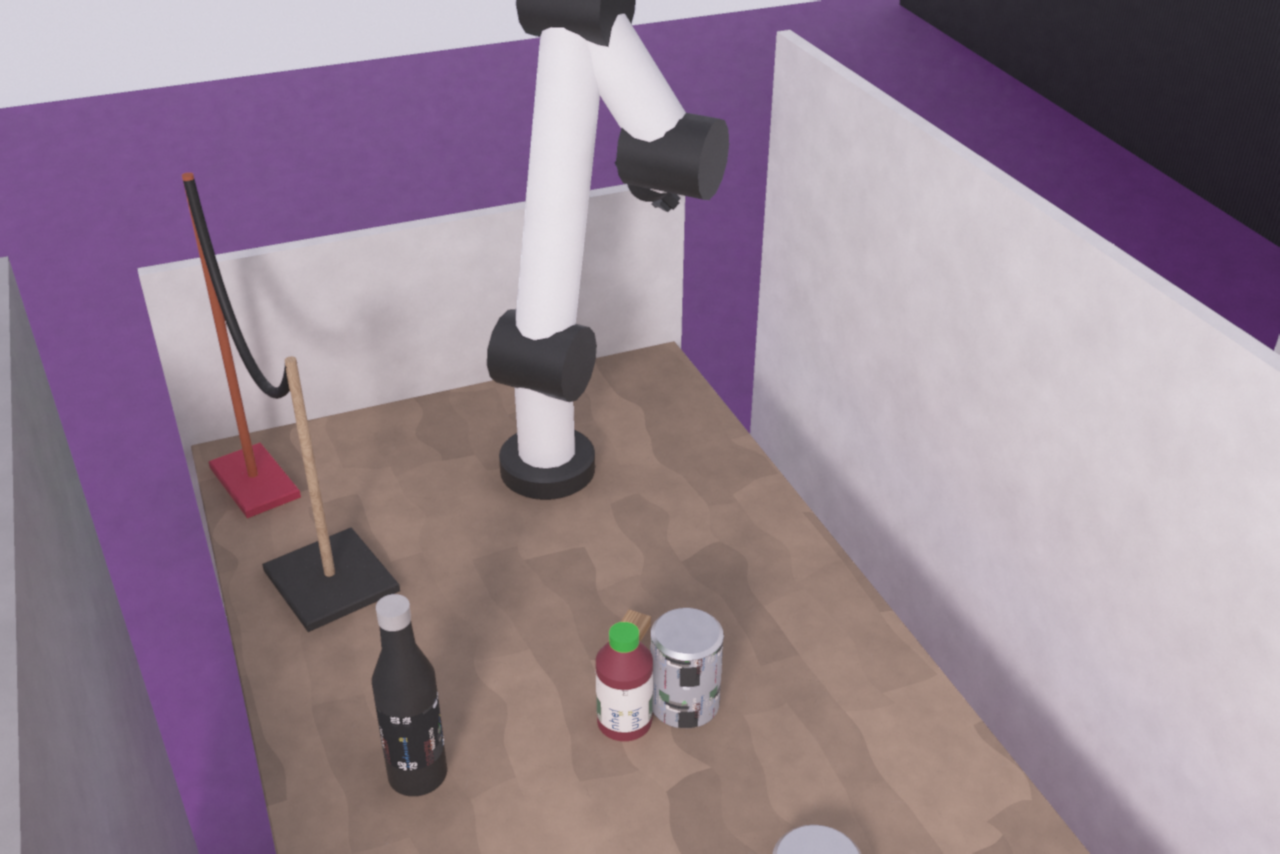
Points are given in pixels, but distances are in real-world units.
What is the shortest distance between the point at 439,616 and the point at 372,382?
0.451 m

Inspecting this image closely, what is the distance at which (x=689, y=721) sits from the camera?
1.334 meters

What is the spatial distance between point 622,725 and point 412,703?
23.3 centimetres

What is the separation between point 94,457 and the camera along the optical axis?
316.7 cm

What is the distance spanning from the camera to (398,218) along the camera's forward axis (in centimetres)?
422.9

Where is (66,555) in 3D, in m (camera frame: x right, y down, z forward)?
(-0.638, 0.143, 1.426)

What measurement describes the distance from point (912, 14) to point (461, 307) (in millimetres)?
4748

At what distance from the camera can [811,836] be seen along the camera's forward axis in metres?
1.195

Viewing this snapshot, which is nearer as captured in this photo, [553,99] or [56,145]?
[553,99]

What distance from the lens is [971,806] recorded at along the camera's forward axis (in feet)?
4.154

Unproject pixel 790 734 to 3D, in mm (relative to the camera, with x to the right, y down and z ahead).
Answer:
(157, 321, 1339)

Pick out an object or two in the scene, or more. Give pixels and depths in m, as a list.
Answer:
- bottle (407, 704): 1.197 m

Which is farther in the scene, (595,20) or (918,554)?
(918,554)

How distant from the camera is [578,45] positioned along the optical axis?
4.675ft

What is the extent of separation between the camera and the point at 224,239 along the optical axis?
410.5 cm

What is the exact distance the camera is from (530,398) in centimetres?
159.0

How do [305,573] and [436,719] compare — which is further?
[305,573]

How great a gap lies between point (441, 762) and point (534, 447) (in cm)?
47.8
